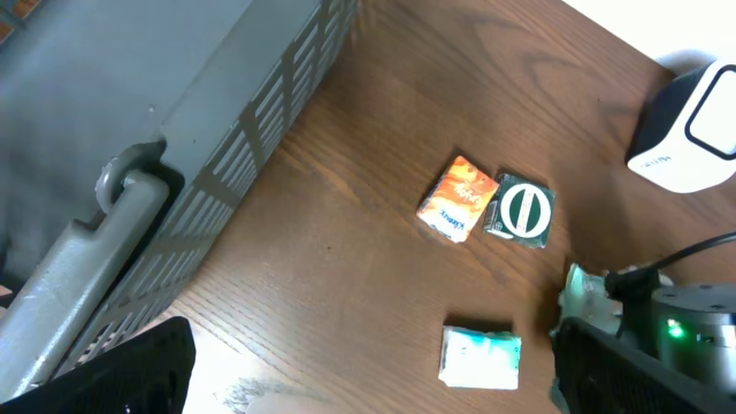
Input: How far does point (x=638, y=261) lie from the point of view of this shot? Round it.
Output: 43 centimeters
Input: How far away does point (x=7, y=154) sit from the point where this was shot? Round it.
Output: 32 centimeters
Input: Camera distance of point (x=710, y=219)? Round it.
Output: 45 centimeters
Input: Which of the two, point (x=167, y=146) or point (x=238, y=374), is further from the camera?
Output: point (x=238, y=374)
